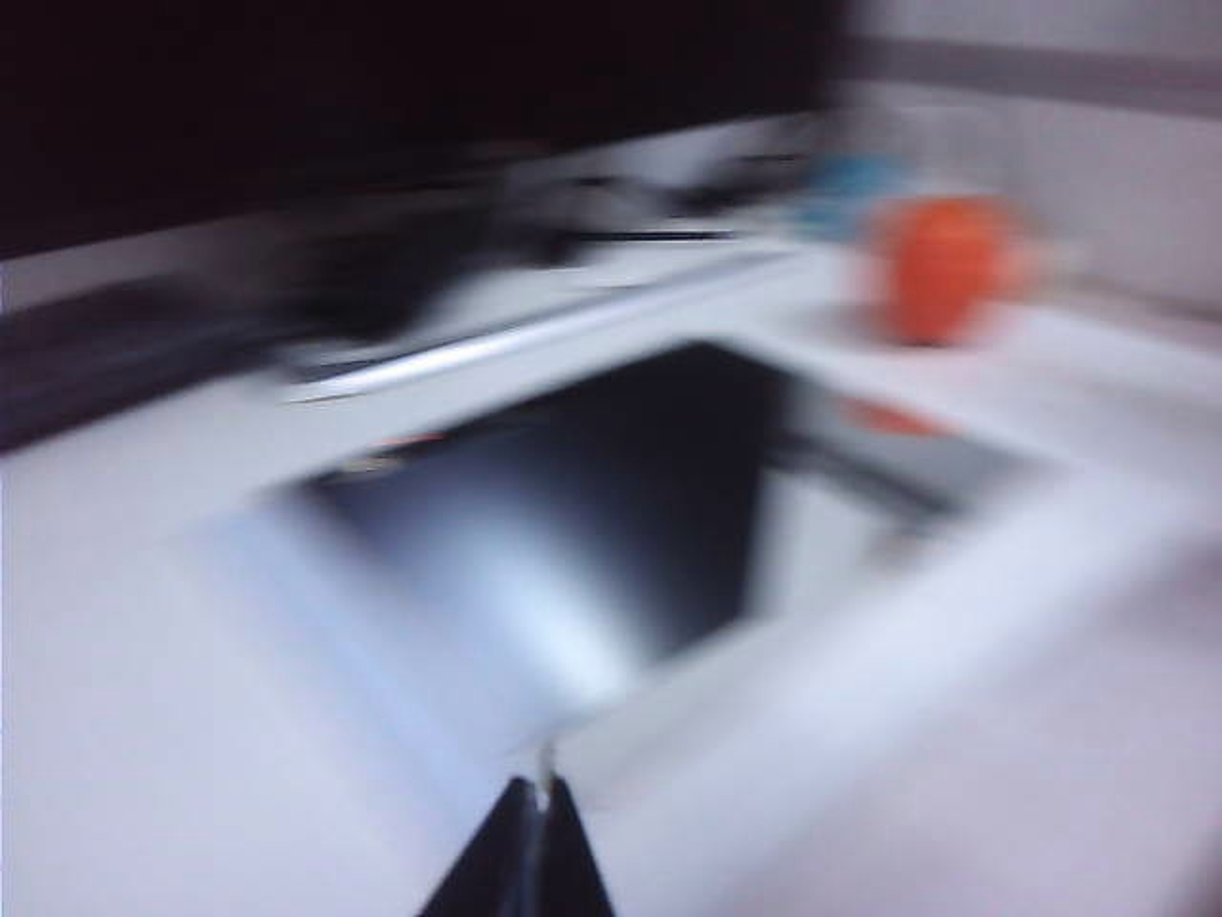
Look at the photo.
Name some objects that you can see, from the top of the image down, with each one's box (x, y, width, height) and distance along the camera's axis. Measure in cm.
- black monitor: [0, 0, 848, 258]; 35.0 cm
- blue object: [798, 153, 109, 88]; 63.7 cm
- orange cup: [878, 195, 136, 151]; 40.2 cm
- black plastic object: [0, 279, 263, 172]; 38.4 cm

